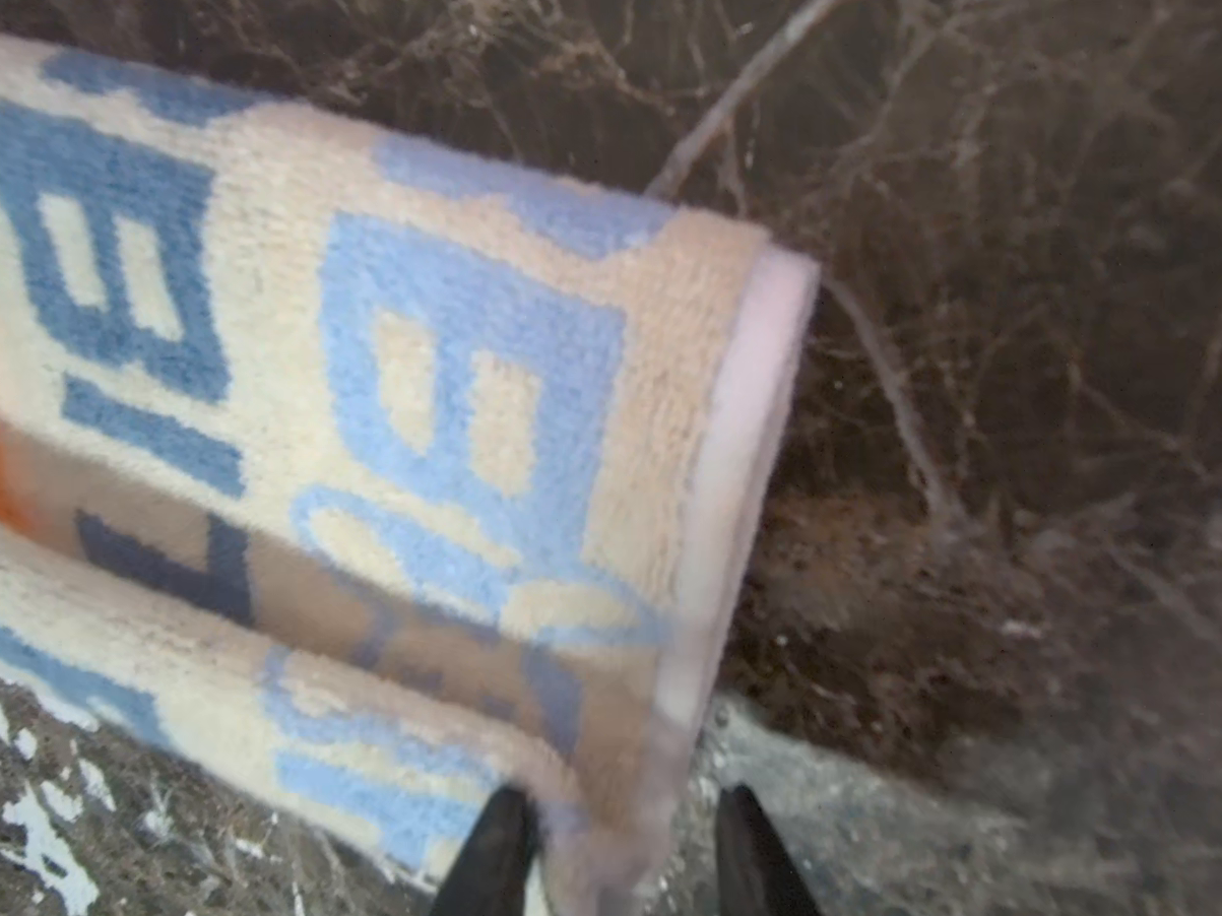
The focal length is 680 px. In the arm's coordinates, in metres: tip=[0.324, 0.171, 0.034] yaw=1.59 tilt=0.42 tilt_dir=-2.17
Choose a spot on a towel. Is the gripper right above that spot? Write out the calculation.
Towel: at (273, 416)
Going straight down, the gripper lands at: (611, 827)
Gap right in the picture ≈ -0.051 m
Gap up in the picture ≈ 0.051 m
Picture right, in the arm's axes = (cos(yaw), sin(yaw)) = (cos(1.59), sin(1.59)) = (-0.019, 1.000)
Picture up, in the arm's axes = (-sin(yaw), cos(yaw)) = (-1.000, -0.019)
Move = gap right * picture right + gap up * picture up = -0.051 * (-0.019, 1.000) + 0.051 * (-1.000, -0.019) = (-0.050, -0.052) m
New position = tip + move = (0.324, 0.171) + (-0.050, -0.052) = (0.274, 0.119) m
Distance to move = sqrt((-0.050)^2 + (-0.052)^2) = 0.072 m
Lined up (within 0.02 m)? 0.072 >= 0.02, so no
